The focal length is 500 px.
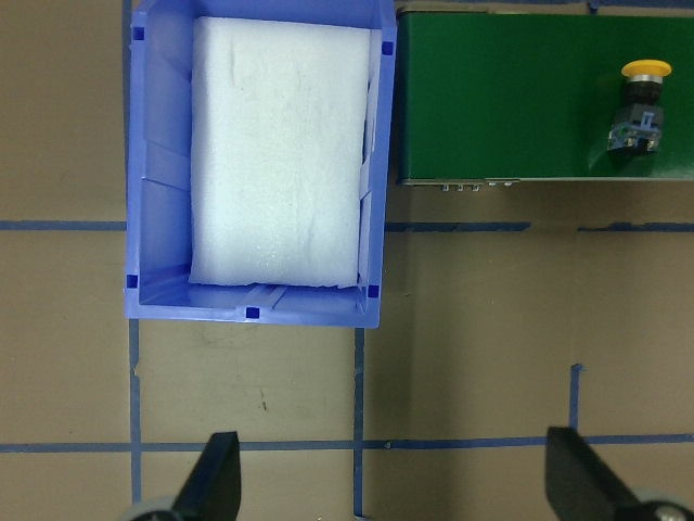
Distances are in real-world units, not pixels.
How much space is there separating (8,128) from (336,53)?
347 mm

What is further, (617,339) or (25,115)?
(617,339)

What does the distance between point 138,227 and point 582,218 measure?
0.446m

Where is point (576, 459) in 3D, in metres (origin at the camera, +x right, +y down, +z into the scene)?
(0.056, 0.049, 0.125)

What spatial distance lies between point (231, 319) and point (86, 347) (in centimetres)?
23.7

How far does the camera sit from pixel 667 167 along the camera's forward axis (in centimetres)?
47.3

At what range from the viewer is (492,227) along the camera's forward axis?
21.37 inches

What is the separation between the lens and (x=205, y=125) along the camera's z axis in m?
0.490

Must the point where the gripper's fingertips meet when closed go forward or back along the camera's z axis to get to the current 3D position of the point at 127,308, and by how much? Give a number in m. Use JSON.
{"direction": "forward", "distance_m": 0.235}

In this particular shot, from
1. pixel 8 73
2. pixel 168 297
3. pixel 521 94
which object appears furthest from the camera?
pixel 8 73

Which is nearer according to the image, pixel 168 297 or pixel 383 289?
pixel 168 297

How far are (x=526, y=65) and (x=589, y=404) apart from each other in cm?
36.9

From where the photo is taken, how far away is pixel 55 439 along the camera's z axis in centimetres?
54.1

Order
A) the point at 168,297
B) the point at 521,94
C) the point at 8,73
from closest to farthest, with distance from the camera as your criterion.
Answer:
the point at 168,297
the point at 521,94
the point at 8,73

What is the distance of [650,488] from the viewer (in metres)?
0.570

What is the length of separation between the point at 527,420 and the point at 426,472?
126 millimetres

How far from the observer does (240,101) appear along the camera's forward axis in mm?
490

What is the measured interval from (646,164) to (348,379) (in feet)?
1.196

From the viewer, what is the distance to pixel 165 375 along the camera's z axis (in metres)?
0.540

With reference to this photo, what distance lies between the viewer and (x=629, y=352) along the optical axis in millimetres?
559

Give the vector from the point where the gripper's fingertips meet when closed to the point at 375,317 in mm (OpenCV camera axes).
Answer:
(8, -14, 241)

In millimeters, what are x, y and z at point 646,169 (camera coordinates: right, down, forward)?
(280, -87, 473)

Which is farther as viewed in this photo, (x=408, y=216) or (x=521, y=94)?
(x=408, y=216)

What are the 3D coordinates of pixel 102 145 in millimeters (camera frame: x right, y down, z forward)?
(-257, -121, 521)

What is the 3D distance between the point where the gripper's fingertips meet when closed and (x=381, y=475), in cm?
43.6

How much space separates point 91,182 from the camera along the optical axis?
523 mm

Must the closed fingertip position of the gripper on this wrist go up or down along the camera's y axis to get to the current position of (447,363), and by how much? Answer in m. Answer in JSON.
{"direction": "down", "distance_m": 0.053}
